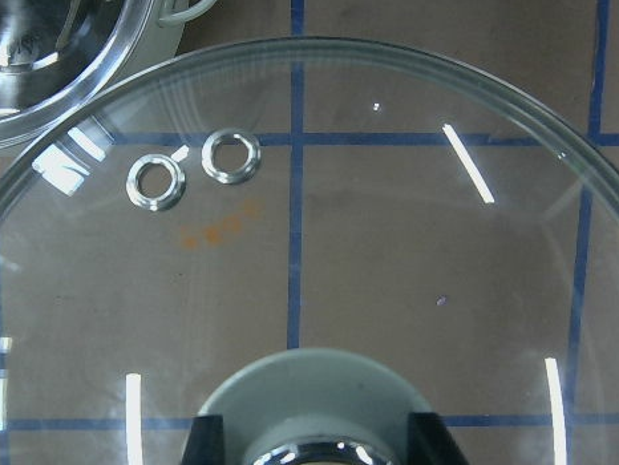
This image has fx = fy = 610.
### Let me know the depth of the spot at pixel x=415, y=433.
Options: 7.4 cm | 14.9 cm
14.9 cm

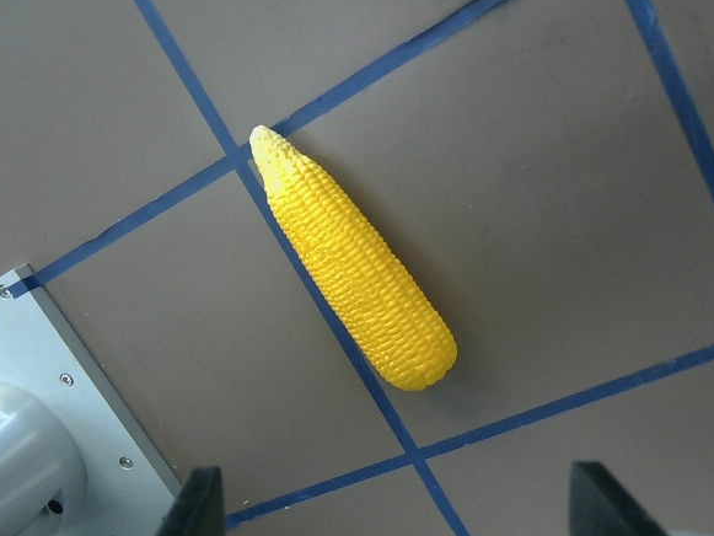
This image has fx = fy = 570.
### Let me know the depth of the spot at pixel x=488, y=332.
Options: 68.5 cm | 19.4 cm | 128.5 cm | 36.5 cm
36.5 cm

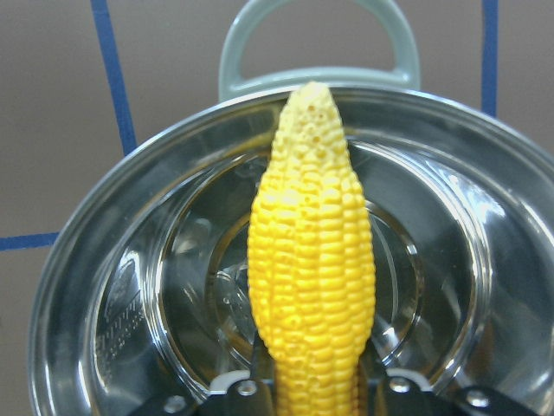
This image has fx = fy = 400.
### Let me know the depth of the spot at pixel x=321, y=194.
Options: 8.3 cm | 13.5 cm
13.5 cm

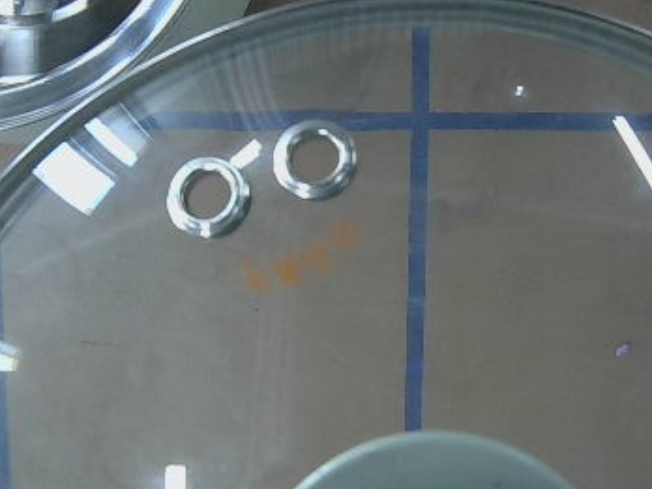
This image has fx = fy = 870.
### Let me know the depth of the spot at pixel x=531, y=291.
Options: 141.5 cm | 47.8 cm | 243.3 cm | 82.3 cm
47.8 cm

